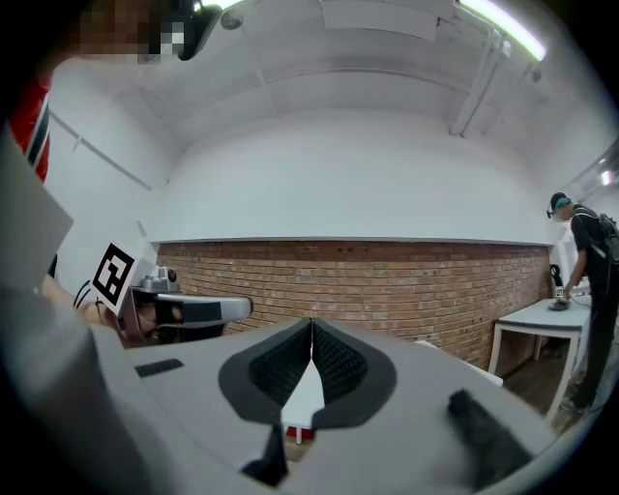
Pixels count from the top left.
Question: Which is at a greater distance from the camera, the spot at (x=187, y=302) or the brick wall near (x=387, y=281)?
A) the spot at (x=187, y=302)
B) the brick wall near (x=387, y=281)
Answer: B)

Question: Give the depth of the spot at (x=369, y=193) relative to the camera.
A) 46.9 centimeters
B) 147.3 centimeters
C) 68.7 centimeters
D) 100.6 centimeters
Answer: D)

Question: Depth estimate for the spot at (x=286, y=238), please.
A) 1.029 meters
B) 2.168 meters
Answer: A)

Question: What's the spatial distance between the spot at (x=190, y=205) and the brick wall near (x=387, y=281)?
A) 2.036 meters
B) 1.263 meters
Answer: A)

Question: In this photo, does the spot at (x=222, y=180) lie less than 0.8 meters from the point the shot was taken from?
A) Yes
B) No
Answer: B)

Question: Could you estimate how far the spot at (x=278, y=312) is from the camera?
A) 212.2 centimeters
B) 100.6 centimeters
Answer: B)

